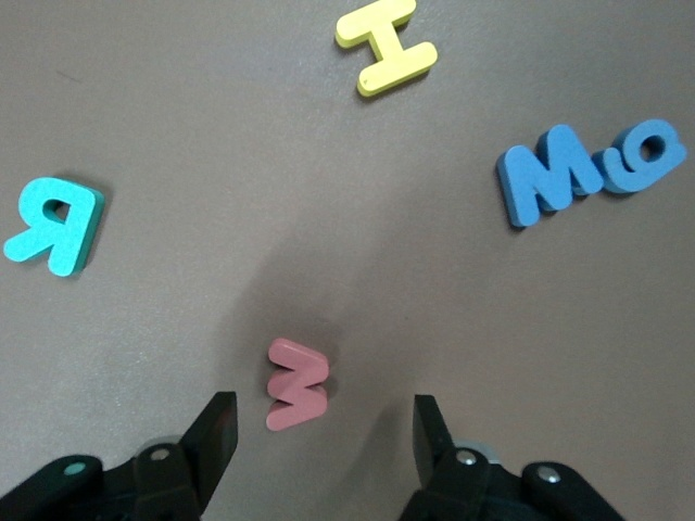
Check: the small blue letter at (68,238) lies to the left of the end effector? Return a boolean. True
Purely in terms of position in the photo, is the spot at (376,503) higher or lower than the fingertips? Lower
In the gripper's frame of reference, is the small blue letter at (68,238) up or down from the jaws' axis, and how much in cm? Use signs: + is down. -7.3
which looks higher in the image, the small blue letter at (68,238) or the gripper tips The small blue letter at (68,238)
